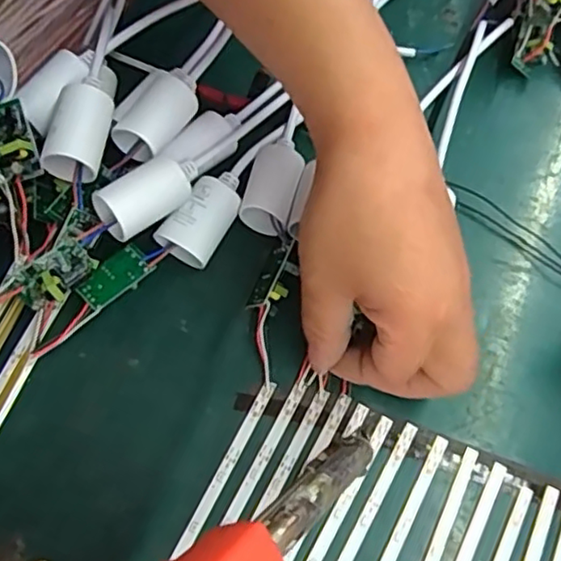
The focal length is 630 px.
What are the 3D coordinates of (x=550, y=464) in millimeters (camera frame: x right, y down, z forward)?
(133, 91, 315)

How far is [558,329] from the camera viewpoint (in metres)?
0.346

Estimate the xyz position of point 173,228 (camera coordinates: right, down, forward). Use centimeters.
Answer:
(-5.6, -2.7, 32.5)

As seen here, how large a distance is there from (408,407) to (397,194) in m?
0.121

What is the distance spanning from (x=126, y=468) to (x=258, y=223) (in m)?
0.144

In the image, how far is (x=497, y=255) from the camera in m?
0.360

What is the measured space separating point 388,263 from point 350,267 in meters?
0.017

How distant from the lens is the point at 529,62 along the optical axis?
0.405m

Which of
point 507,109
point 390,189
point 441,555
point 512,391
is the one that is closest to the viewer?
point 390,189

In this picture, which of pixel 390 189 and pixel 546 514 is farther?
pixel 546 514

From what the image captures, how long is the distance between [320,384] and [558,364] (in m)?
0.129

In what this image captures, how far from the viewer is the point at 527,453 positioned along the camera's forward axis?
317mm

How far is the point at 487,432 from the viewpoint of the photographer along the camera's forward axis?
0.320 m

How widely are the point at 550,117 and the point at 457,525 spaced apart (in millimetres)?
257

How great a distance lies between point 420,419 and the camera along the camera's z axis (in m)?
0.318

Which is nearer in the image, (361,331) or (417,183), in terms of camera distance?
(417,183)

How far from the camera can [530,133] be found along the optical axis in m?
0.395

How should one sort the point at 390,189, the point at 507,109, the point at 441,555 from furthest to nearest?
the point at 507,109
the point at 441,555
the point at 390,189

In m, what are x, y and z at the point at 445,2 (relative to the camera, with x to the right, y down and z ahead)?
(0.114, -0.192, 0.435)

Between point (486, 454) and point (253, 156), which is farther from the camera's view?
point (253, 156)

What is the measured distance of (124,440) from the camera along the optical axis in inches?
12.01

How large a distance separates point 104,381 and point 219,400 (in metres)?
0.059

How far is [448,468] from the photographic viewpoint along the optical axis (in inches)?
12.19
